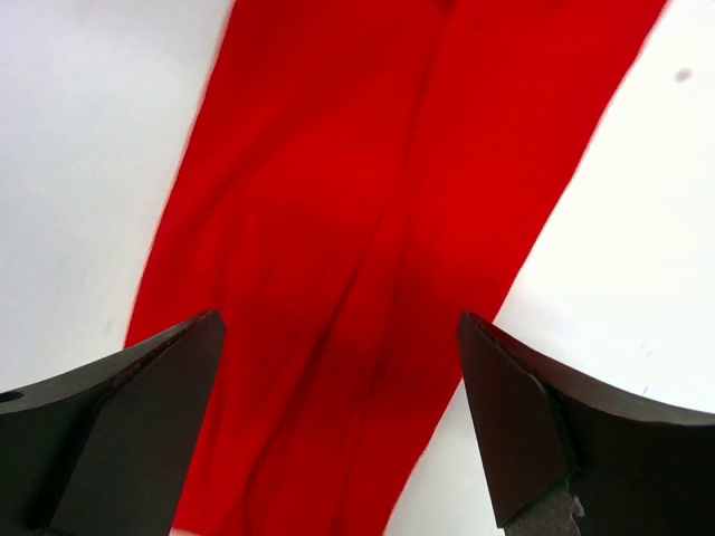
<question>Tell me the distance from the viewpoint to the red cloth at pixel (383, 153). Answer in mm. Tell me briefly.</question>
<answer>250 mm or so.</answer>
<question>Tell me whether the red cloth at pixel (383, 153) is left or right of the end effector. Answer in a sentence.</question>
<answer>For the red cloth at pixel (383, 153), it's right.</answer>
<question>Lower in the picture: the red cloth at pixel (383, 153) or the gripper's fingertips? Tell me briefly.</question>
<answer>The gripper's fingertips are lower in the picture.</answer>
